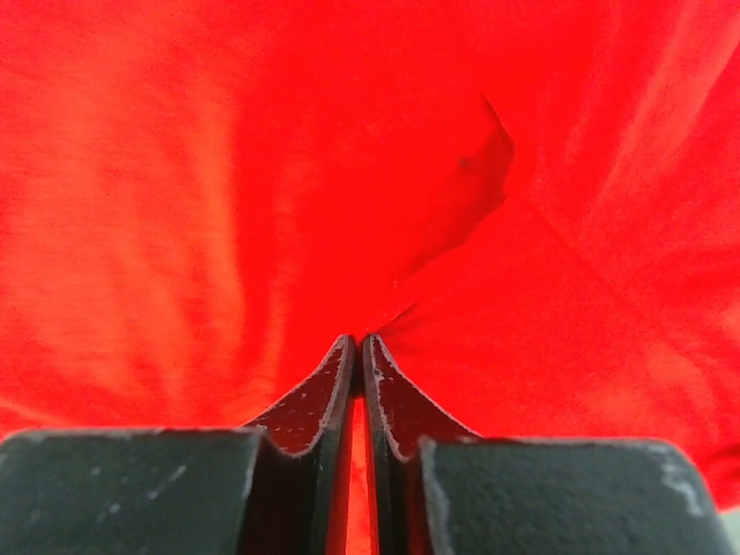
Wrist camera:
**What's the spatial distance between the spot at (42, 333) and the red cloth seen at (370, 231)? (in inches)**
Just about 5.2 in.

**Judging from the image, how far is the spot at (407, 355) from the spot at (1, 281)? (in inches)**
~6.2 in

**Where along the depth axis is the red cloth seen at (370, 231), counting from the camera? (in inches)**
Looks like 6.8 in.

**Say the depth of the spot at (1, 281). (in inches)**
Roughly 6.5 in.

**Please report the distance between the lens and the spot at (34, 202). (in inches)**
Somewhere near 6.1 in.

